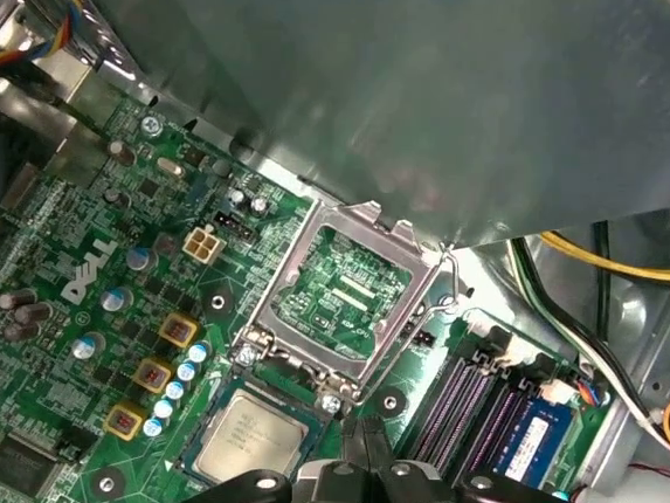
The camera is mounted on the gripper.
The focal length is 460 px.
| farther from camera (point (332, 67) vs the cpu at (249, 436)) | the cpu at (249, 436) |
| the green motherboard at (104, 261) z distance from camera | 170 mm |
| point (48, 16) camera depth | 141 mm |
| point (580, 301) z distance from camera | 197 mm |
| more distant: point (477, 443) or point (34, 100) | point (477, 443) |
